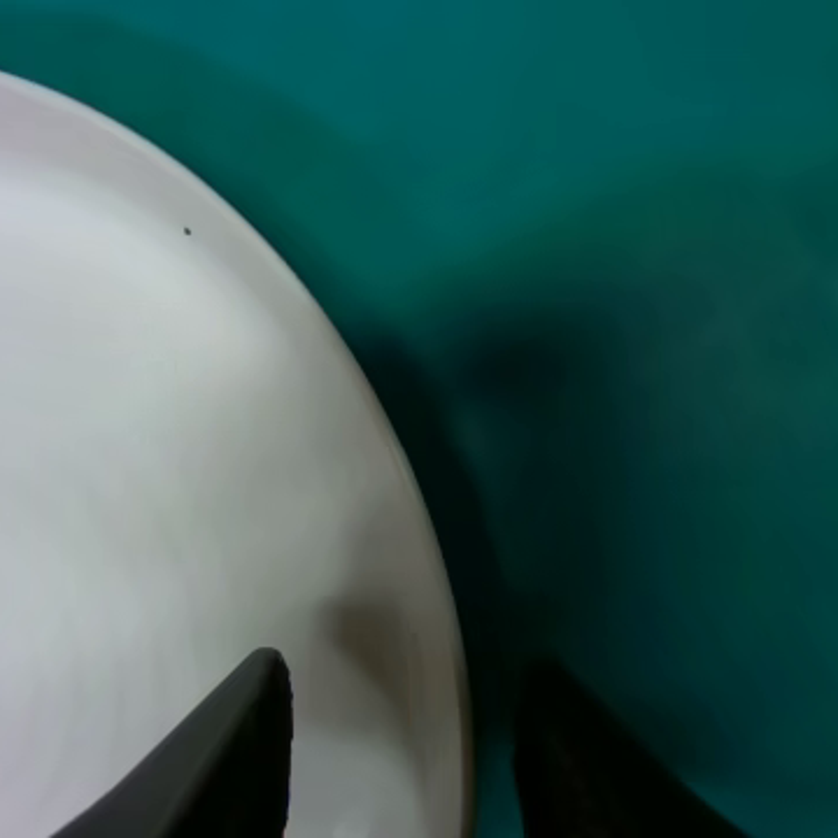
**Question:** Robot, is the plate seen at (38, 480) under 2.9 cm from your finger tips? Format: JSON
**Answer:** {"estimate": false}

